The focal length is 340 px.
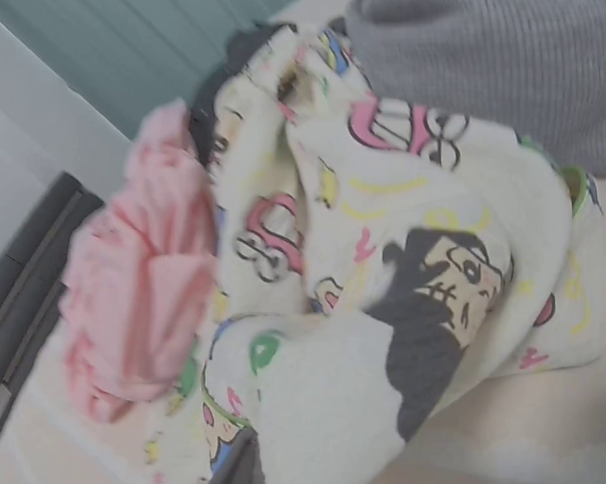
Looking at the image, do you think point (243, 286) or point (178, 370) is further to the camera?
point (178, 370)

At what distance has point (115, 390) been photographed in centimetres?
20.3

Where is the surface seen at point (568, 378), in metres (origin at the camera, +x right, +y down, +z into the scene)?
(0.096, 0.047, 0.100)

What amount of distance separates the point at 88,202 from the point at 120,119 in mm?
567

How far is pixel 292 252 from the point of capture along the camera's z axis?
14.7 centimetres

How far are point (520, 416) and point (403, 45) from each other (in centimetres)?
15.7

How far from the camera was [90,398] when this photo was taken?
22.3cm

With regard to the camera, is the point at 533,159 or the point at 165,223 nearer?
the point at 533,159

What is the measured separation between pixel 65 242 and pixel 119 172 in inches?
22.59

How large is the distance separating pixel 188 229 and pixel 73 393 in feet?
0.62

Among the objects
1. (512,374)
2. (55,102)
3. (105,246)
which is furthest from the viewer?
(55,102)

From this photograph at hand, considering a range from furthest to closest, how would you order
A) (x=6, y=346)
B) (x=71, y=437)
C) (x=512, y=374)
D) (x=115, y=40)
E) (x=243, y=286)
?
1. (x=115, y=40)
2. (x=6, y=346)
3. (x=71, y=437)
4. (x=243, y=286)
5. (x=512, y=374)

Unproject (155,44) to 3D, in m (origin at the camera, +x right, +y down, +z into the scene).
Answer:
(-0.719, -1.006, 1.467)

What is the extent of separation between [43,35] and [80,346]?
7.102 feet

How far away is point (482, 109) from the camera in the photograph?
0.409 ft

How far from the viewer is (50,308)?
1.44m

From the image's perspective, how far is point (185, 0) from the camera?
1.26 m

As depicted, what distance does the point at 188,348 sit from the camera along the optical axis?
0.585 feet

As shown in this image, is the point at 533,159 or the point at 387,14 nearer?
the point at 533,159

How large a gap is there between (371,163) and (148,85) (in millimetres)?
1984

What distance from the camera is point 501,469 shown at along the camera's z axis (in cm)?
9.4

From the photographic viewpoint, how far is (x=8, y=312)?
4.236 feet

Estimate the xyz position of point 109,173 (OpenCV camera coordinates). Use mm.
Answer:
(-1196, -437, 1887)
